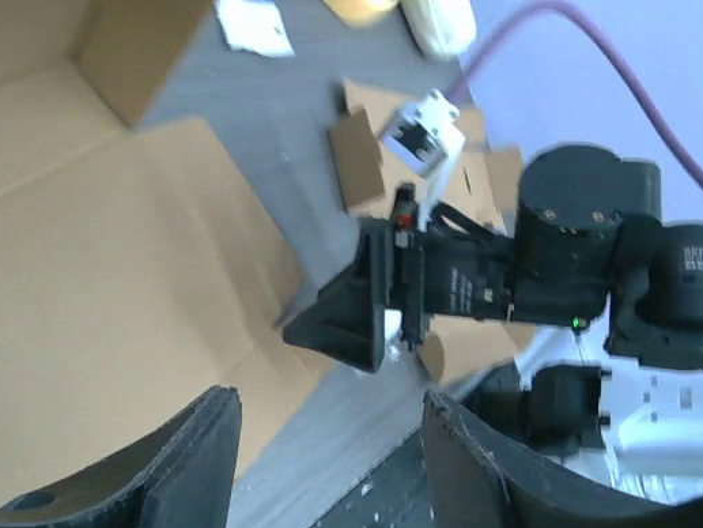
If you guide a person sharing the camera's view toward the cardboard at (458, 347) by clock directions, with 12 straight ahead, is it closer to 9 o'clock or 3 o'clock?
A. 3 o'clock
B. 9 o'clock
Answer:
A
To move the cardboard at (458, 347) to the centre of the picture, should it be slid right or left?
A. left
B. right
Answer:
A
